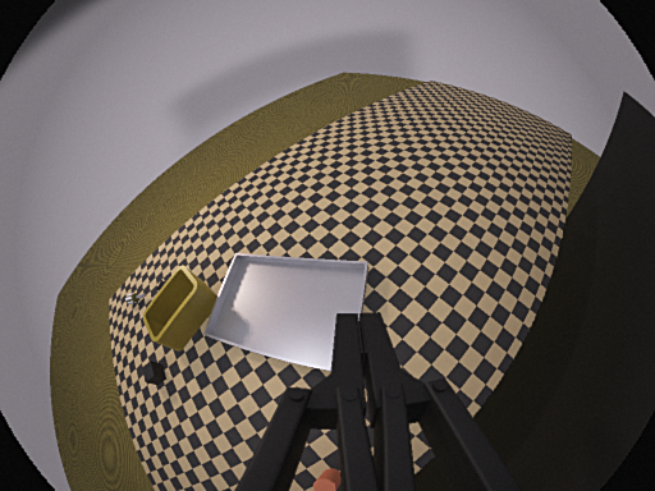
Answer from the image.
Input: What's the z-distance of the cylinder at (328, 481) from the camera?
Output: 14.8 cm
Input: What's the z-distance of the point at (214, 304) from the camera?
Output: 33.6 cm
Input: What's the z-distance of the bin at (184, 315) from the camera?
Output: 30.4 cm
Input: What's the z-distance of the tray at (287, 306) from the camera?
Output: 32.7 cm
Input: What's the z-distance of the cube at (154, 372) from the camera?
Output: 26.7 cm
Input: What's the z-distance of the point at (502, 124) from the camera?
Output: 50.5 cm
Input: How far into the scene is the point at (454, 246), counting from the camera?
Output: 32.3 cm
